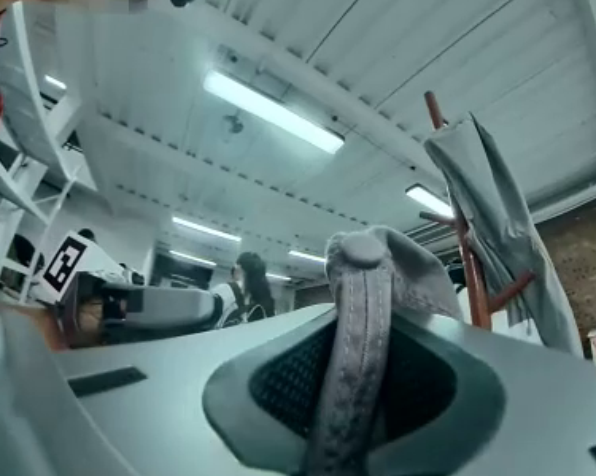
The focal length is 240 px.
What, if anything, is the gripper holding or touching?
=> A grey cap appears to be resting against or held at the front of the gripper, though its exact contact is hard to see.
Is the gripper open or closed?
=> It's hard to tell from this view, because the gripper's fingers can't be made out clearly.
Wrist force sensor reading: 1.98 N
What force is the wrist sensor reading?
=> 1.98 N
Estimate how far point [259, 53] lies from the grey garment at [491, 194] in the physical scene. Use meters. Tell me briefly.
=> The segment joining the grey garment at [491, 194] and point [259, 53] has a length of 1.83 m.
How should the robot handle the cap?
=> Grip the soft fabric gently and lift it slowly so that it doesn't get crushed or slip.
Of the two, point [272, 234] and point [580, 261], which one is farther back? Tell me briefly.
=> Seen from the camera, of point [272, 234] and point [580, 261] the further one is point [272, 234].
